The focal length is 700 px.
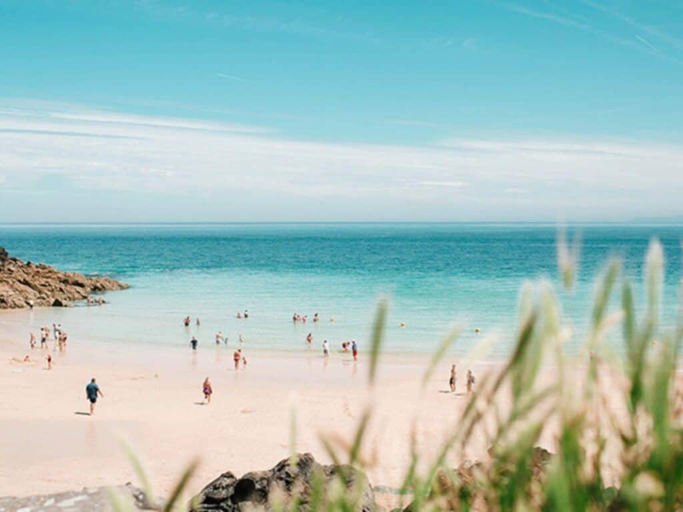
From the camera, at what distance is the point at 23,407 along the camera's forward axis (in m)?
23.9

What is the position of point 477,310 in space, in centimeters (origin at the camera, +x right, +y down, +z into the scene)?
(1065, 425, 5434)

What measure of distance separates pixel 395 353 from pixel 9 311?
30729mm

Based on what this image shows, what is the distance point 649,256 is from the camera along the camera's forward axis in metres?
1.30

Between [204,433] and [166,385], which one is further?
[166,385]

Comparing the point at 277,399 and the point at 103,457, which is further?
the point at 277,399

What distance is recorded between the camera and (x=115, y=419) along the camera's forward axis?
908 inches

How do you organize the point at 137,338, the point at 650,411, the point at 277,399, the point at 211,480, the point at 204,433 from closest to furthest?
the point at 650,411
the point at 211,480
the point at 204,433
the point at 277,399
the point at 137,338

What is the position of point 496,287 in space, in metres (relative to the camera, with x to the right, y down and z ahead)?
(16.23, 3.25, 72.81)

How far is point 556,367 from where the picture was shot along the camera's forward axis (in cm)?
122

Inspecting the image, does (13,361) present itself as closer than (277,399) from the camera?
No

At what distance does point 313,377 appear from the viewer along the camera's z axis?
31.6m

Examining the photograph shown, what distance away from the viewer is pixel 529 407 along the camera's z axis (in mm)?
1180

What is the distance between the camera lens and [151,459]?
60.3 ft

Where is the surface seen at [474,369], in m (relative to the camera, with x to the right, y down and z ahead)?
(6.17, 5.24, 32.25)

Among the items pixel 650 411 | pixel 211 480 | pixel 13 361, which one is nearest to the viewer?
pixel 650 411

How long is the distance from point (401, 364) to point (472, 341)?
18.9 feet

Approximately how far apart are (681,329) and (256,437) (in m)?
20.6

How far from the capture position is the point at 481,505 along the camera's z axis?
75.0 inches

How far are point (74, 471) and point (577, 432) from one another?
18165 mm

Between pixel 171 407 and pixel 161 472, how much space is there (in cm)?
813

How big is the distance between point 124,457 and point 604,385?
62.5 feet

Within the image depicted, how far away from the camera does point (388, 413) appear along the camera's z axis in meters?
22.1
